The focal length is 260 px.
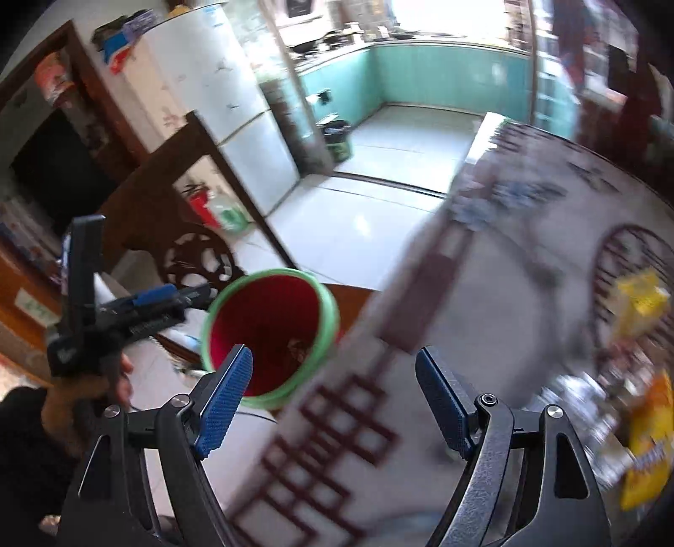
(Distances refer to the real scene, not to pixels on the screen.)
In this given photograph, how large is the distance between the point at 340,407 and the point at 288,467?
82mm

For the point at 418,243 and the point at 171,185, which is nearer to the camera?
the point at 418,243

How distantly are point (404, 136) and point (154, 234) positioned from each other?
202.3 centimetres

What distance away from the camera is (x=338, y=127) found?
170.6 cm

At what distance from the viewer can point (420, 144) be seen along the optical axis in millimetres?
1728

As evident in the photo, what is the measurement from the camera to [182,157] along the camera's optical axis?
1.303ft

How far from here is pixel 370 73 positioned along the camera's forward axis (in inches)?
76.35

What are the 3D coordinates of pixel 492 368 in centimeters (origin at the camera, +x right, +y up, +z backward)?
(15.1, -8.8, -19.8)

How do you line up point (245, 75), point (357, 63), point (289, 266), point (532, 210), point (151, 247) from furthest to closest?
point (357, 63)
point (245, 75)
point (289, 266)
point (151, 247)
point (532, 210)

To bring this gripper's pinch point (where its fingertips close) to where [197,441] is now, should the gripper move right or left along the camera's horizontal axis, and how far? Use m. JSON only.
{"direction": "left", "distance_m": 0.042}

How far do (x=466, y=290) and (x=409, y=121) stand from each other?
7.668 feet

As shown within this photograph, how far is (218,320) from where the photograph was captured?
43.9 cm

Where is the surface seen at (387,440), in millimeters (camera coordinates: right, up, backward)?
(49, -146, -192)

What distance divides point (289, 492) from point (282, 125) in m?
1.930

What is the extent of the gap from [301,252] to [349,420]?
1.234m

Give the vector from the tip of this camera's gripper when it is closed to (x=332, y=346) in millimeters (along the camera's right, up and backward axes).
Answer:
(-1, -58, -209)

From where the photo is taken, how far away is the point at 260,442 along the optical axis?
0.876 metres

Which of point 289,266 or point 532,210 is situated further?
point 289,266

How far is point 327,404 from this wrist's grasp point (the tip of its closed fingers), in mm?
130

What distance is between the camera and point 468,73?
1.520 meters

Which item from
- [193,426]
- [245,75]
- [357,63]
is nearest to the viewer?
[193,426]

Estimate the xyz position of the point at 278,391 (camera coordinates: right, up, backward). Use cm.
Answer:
(-7.3, -15.5, -31.9)

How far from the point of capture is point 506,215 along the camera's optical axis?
0.938 ft

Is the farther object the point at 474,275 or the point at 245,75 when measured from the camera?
the point at 245,75

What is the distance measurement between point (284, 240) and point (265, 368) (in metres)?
1.069

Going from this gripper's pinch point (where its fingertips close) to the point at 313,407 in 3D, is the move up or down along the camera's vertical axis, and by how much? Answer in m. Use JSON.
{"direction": "down", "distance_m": 0.092}

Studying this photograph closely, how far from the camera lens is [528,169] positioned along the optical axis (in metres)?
0.320
